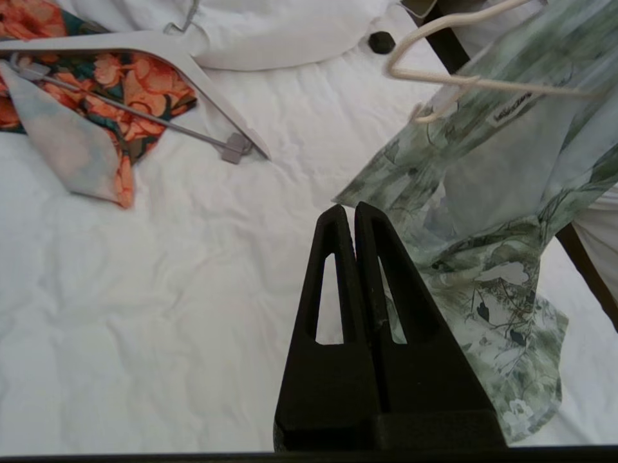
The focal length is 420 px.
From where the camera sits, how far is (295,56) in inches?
31.56

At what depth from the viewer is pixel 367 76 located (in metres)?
0.882

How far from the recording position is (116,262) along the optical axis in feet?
1.730

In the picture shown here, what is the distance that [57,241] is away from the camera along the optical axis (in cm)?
52.2

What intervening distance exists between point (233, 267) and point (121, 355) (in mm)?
172

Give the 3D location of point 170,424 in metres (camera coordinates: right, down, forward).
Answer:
(-0.149, 0.206, 0.440)

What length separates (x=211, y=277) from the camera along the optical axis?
0.548 meters

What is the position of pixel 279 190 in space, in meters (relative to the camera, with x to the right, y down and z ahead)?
(-0.048, -0.065, 0.662)

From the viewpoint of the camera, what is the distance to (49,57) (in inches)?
25.21

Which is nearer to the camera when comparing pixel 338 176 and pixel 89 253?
pixel 89 253

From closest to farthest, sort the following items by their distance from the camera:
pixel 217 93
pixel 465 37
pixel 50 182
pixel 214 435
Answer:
pixel 214 435 → pixel 50 182 → pixel 217 93 → pixel 465 37

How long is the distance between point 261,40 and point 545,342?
66.7 centimetres

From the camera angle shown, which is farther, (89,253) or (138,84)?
(138,84)

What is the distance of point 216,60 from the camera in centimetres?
72.5

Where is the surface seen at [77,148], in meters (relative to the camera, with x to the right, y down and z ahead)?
(-0.322, -0.115, 0.578)

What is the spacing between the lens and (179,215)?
1.938 ft

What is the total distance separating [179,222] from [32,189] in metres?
0.194

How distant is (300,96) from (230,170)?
235 mm

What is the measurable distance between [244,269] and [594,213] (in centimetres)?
104.7

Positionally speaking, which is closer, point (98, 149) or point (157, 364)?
point (157, 364)

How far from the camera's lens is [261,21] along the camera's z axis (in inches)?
27.87

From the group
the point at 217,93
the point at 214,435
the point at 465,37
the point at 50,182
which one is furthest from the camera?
the point at 465,37

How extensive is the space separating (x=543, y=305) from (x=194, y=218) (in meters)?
0.544
